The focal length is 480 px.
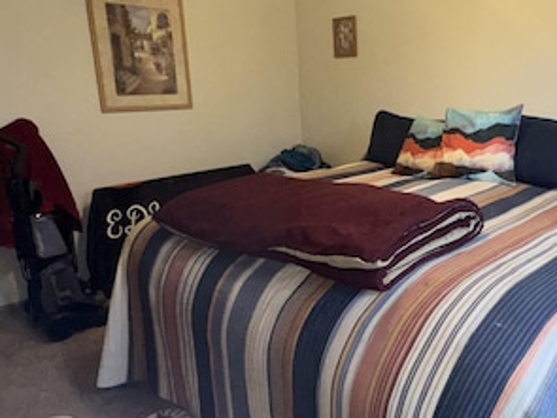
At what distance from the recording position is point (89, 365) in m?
2.51

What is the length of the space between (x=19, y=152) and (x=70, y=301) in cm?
81

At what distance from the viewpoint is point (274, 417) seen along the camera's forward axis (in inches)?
56.2

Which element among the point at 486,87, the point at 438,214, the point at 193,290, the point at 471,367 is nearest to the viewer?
the point at 471,367

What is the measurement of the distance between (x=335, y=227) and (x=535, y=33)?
6.64 feet

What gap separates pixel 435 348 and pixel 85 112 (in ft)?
9.27

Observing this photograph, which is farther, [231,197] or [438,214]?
[231,197]

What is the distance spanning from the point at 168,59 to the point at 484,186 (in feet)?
7.55

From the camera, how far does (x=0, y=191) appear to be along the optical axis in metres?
2.96

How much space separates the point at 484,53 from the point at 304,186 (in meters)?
1.69

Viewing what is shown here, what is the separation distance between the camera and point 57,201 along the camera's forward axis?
2972 millimetres

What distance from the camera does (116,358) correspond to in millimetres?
2157

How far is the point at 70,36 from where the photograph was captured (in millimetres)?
3138

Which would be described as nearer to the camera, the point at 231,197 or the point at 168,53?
the point at 231,197

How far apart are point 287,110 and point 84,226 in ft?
5.67

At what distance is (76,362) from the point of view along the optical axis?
8.40ft

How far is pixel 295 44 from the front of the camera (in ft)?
13.3

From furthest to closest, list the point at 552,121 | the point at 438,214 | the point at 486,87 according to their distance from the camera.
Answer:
the point at 486,87, the point at 552,121, the point at 438,214

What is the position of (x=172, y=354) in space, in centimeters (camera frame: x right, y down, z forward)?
(-34, 52, 189)

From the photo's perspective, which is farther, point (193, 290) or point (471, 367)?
point (193, 290)

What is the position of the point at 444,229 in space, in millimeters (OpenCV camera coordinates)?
(505, 61, 1377)

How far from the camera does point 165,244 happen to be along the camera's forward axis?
1.95 metres

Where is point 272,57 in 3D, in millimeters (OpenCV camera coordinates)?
(4, -1217, 3943)
